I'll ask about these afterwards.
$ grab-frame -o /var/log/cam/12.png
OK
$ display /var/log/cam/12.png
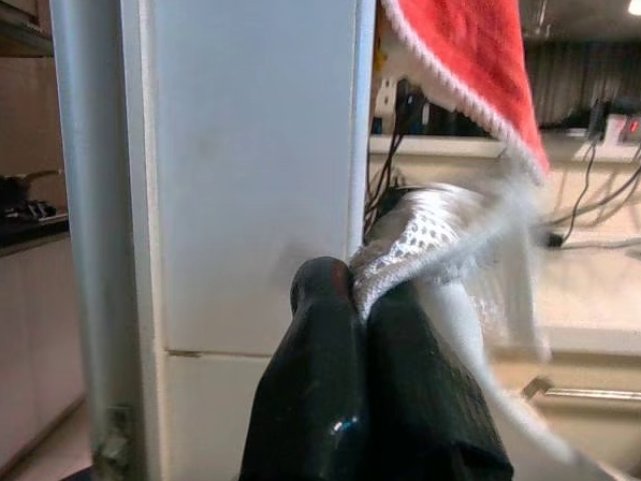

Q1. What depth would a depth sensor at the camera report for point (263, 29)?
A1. 25.3 cm

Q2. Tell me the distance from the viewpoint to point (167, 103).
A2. 25.4 cm

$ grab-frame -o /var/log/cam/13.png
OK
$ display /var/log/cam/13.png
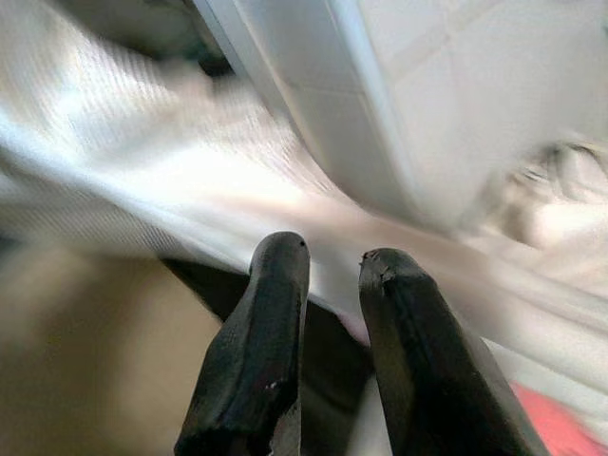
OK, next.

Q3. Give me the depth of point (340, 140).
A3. 30.1 cm

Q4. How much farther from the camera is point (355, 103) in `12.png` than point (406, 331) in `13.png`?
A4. 19.9 cm

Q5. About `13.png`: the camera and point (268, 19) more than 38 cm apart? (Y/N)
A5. N

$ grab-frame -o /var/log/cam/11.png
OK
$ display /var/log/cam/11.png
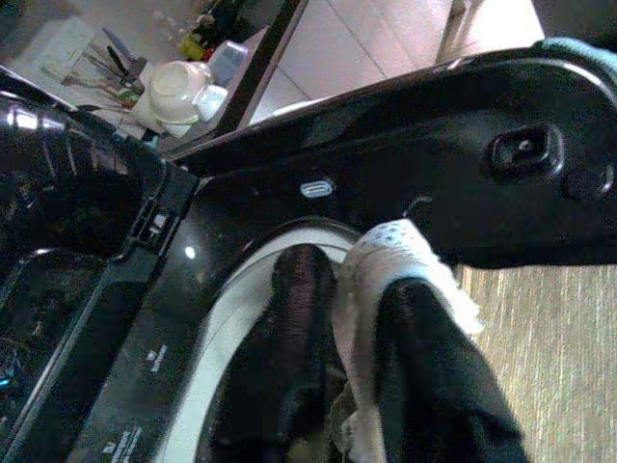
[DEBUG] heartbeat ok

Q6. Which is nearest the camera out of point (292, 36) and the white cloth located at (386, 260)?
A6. the white cloth located at (386, 260)

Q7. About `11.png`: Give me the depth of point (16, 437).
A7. 35.4 cm

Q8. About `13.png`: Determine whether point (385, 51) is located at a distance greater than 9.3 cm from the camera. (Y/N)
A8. Y

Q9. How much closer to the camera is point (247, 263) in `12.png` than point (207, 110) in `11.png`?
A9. 60.1 cm

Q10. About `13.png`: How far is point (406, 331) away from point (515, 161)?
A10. 29.6 cm

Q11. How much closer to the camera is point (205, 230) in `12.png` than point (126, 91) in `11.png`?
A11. 87.8 cm

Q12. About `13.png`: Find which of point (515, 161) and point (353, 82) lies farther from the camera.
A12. point (515, 161)

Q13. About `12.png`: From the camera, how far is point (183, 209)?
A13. 27.1 cm

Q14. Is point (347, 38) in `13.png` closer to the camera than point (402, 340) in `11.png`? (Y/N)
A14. N

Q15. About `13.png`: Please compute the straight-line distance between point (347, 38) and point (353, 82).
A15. 2.8 cm

